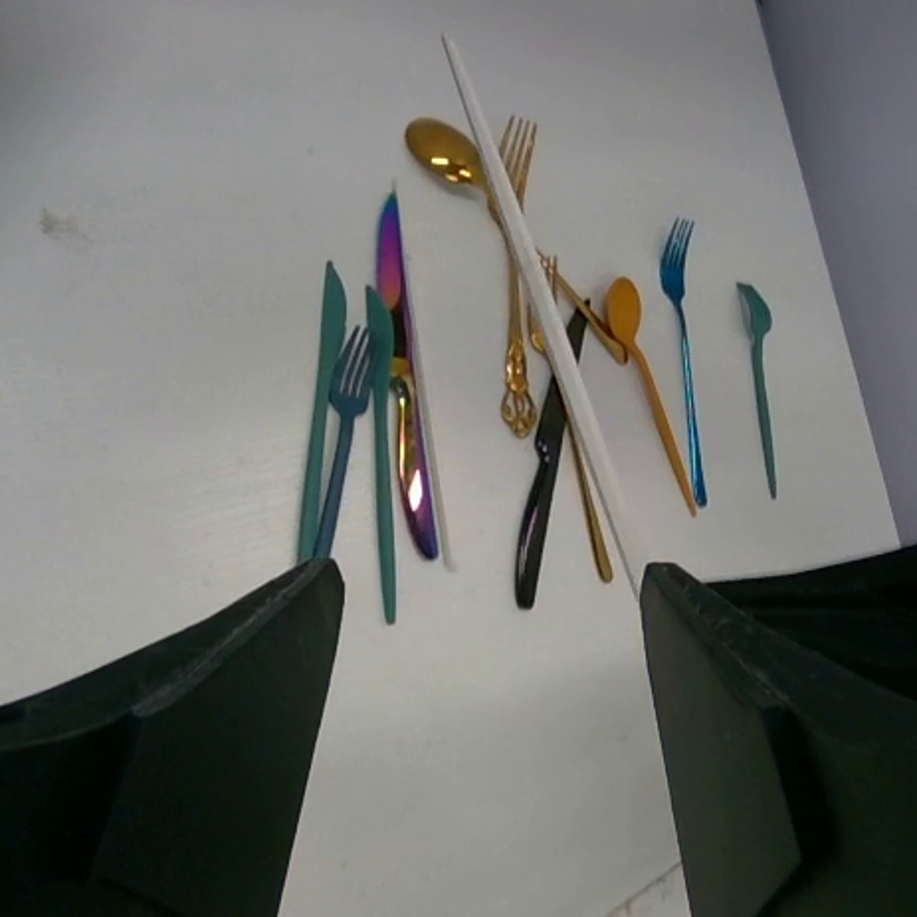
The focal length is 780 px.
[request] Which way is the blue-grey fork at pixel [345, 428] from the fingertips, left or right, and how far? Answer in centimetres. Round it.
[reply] About 9 centimetres left, I think.
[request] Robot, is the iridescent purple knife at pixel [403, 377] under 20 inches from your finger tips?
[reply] yep
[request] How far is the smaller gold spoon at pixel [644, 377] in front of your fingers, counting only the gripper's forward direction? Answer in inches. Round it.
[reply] Looks like 13 inches.
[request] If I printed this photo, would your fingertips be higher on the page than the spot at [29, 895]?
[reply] Yep.
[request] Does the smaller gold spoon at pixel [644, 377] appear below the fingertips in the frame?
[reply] Nope.
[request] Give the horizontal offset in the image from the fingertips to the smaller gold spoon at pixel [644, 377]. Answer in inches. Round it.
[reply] 4 inches right, roughly.
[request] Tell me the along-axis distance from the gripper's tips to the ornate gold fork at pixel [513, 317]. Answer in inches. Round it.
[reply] 12 inches forward.
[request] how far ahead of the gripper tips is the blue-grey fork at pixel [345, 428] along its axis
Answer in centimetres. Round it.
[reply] 20 centimetres or so.
